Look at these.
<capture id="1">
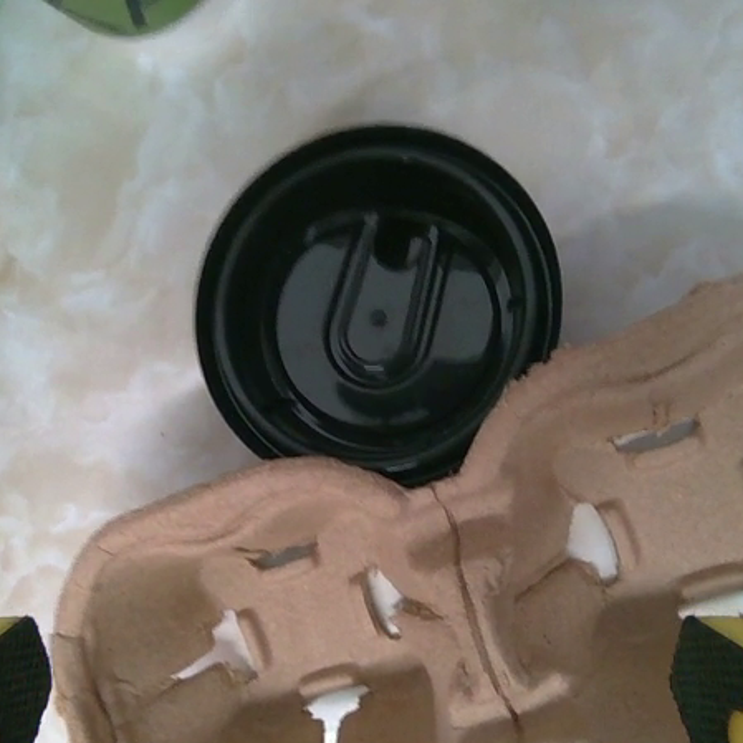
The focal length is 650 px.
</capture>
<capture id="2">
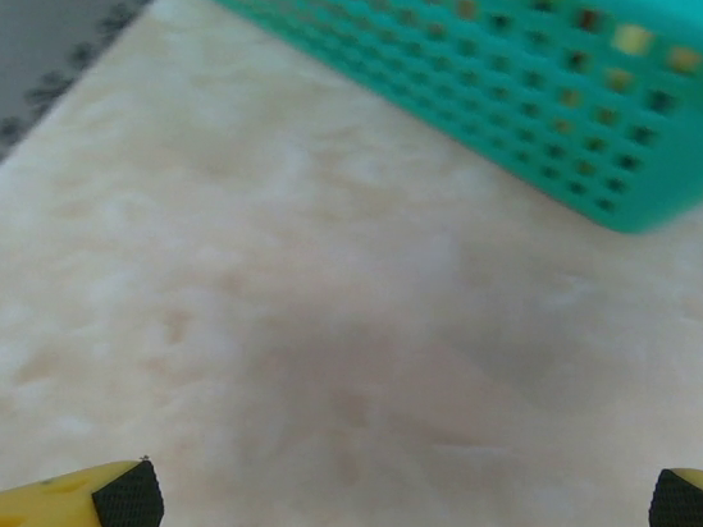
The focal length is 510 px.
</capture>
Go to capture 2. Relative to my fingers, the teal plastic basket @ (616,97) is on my right.
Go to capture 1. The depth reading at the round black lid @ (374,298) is 6.8 inches.
